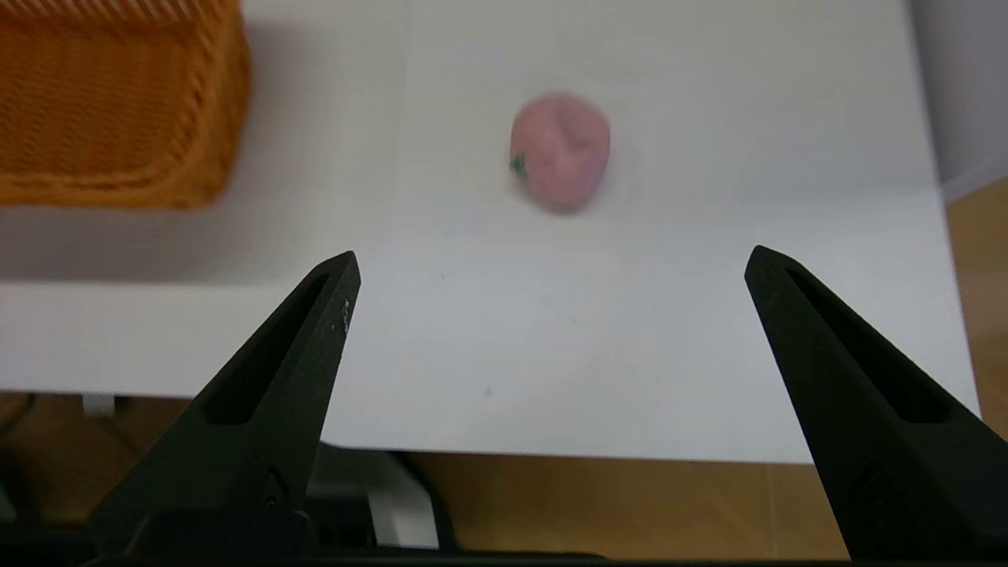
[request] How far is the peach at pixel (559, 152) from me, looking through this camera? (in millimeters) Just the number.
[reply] 276
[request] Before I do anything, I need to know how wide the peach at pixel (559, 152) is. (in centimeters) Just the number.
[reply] 5.7
